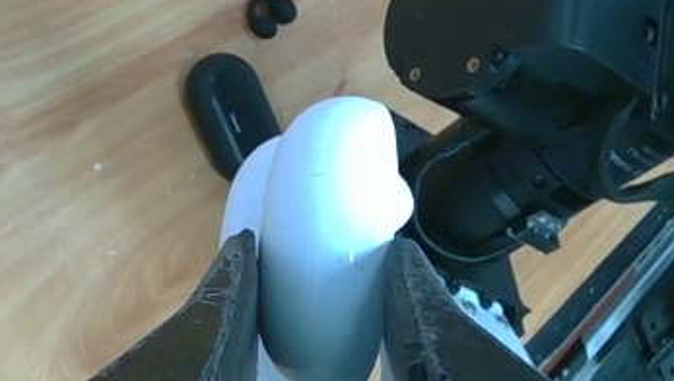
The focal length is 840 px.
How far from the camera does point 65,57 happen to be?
378 millimetres

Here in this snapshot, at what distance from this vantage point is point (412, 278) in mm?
123

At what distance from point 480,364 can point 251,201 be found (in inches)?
2.69

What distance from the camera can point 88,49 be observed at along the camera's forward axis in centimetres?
38.5

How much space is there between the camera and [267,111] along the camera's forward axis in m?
0.416

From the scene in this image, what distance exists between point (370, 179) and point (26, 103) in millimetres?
273

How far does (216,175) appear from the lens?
0.421m

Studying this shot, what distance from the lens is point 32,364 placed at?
0.365 metres

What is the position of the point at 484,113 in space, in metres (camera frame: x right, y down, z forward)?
(0.044, -0.023, 0.250)

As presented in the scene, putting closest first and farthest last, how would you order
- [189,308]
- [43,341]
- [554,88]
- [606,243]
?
[189,308]
[554,88]
[43,341]
[606,243]

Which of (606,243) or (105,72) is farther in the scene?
(606,243)

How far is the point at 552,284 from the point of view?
565 mm

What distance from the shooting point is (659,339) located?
24.42 inches

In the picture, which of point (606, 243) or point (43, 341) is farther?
point (606, 243)

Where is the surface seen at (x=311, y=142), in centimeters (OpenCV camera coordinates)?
(-0.4, -0.8, 14.0)

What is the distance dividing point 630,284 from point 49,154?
42.5 cm

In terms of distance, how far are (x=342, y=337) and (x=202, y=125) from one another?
0.927 ft

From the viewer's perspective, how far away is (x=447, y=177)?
31.7cm

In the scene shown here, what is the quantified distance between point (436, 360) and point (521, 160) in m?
0.212

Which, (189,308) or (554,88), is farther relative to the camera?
(554,88)

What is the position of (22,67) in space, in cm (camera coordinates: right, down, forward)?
(-13.8, -5.4, 36.7)

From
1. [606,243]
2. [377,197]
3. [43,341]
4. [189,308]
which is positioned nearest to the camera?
[189,308]
